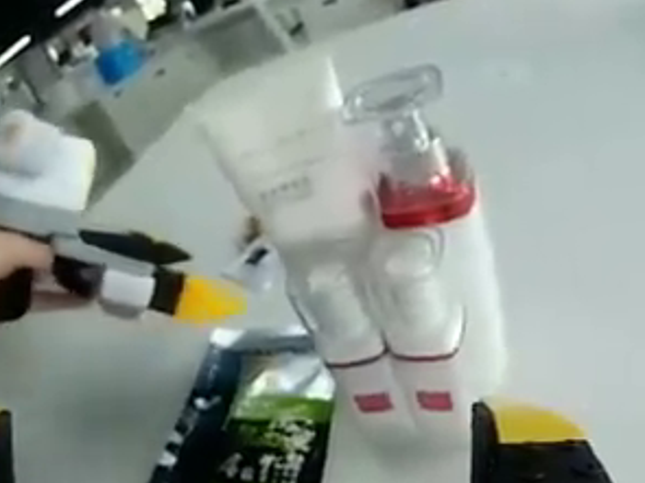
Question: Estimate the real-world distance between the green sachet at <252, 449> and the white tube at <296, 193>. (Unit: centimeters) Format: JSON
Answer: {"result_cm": 16.2}

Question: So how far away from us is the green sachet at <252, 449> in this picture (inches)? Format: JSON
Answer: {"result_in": 10.0}

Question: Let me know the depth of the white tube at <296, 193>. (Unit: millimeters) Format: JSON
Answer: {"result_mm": 184}

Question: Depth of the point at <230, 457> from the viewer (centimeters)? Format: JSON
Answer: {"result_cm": 25.4}

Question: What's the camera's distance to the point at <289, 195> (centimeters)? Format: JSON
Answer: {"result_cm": 18.5}

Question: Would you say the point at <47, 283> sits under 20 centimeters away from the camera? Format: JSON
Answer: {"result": false}

